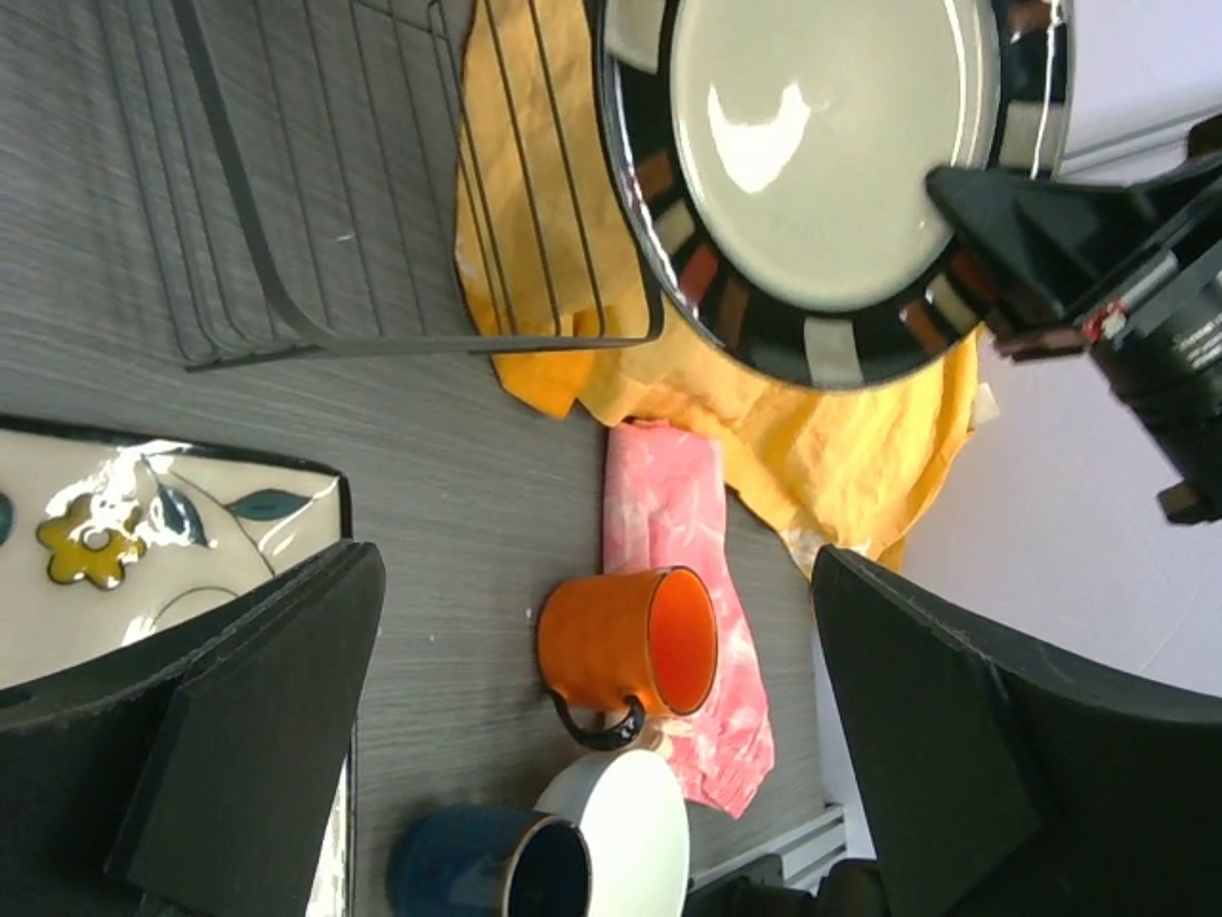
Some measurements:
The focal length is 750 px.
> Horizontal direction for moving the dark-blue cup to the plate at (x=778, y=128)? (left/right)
right
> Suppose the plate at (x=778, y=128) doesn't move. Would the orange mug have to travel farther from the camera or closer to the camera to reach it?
closer
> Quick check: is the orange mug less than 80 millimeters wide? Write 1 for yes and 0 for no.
0
